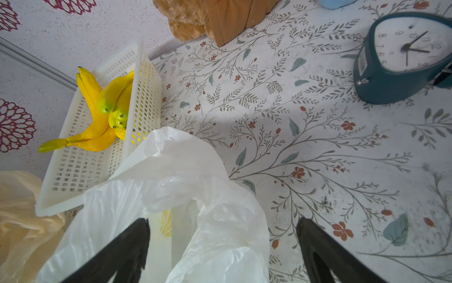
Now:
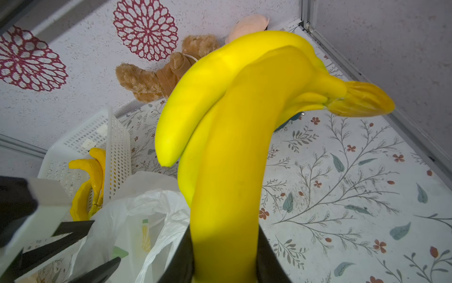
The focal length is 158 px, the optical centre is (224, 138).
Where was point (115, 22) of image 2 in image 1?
out of view
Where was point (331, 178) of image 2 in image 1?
out of view
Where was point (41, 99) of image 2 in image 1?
[73, 24]
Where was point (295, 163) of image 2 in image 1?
[422, 166]
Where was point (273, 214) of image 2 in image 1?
[362, 238]
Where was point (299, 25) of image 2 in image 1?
out of view
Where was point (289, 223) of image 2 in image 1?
[393, 263]
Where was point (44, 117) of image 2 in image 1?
[79, 48]
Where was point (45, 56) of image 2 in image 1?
out of view
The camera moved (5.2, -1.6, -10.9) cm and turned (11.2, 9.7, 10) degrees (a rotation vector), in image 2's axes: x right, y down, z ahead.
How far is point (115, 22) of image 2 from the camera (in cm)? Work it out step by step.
Same point in image 1: out of view, so can't triangulate
Estimated depth ≈ 44.1 cm
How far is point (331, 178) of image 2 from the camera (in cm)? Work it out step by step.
Same point in image 1: out of view, so can't triangulate
Estimated depth ≈ 28.1 cm
